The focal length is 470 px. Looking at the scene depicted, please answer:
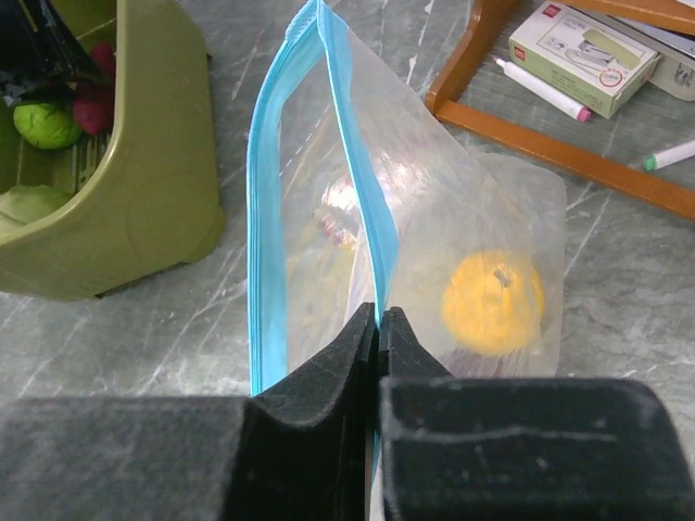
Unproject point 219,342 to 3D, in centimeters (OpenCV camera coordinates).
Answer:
(-12.7, 8.3, 49.3)

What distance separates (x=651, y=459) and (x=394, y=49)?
1.808 ft

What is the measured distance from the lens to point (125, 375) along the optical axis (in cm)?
52.9

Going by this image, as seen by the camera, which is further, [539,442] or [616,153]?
[616,153]

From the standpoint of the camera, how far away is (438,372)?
91 millimetres

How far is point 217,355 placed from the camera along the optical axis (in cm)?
48.9

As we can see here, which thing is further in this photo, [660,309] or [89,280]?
[89,280]

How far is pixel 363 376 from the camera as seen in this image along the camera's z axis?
0.09 meters

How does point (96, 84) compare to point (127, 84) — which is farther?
point (96, 84)

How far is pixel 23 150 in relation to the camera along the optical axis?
0.62 metres

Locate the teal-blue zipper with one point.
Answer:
(261,217)

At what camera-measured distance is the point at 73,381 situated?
555mm

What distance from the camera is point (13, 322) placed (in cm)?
62.5

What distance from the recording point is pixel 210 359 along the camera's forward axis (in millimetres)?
491

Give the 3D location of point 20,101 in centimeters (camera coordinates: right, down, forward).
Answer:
(-35.2, -17.2, 54.5)

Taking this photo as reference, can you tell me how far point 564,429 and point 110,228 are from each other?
44.4 cm

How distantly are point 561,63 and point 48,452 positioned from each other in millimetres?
432

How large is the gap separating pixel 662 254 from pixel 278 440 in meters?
0.40
